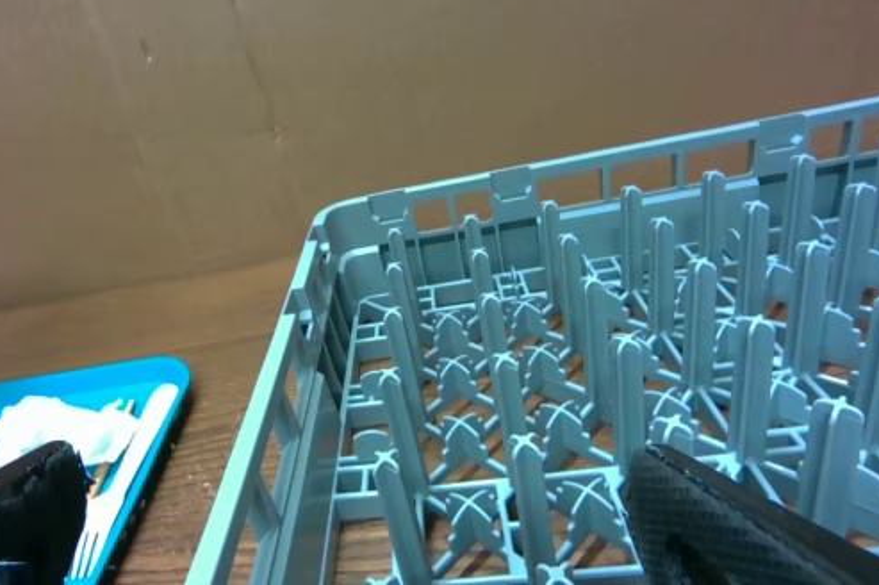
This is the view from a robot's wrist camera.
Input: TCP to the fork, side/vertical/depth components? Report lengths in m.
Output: left by 0.154 meters; down by 0.209 meters; forward by 0.184 meters
